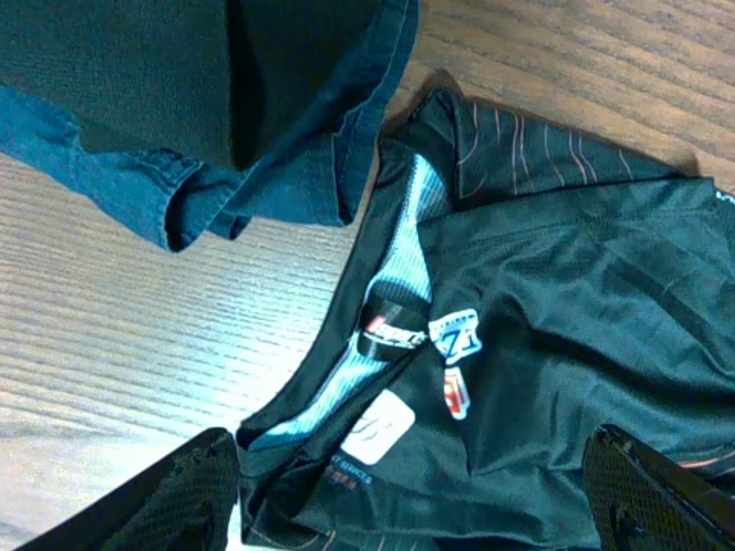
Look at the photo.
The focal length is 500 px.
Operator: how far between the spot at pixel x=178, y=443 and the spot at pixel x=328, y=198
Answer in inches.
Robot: About 6 in
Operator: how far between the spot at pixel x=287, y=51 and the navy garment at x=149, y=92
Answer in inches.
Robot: About 2 in
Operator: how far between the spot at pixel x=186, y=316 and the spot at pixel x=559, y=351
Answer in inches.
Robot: About 8 in
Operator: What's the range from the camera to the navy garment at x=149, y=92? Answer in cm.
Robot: About 14 cm
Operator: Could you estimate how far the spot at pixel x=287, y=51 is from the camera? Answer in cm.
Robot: About 16 cm
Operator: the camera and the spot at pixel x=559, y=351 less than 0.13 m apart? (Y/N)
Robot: N
